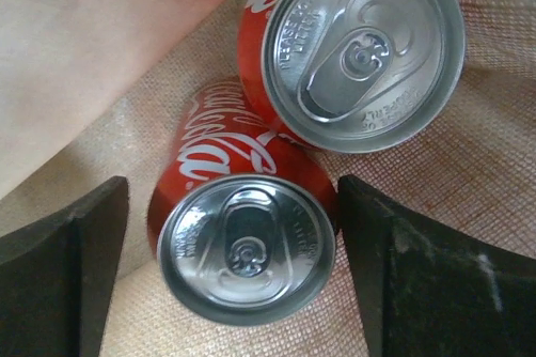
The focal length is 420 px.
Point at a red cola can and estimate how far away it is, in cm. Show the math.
Pixel: (352, 31)
Edge pixels: (241, 18), (462, 65)
Apparent span = √((462 - 241)² + (65 - 18)²) = 226 px
Actual span ≈ 6.2 cm
Depth = focal length × actual span / apparent span = 420 × 6.2 / 226 = 11.5 cm
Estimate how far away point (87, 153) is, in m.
0.231
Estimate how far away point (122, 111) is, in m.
0.225
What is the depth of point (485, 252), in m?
0.080
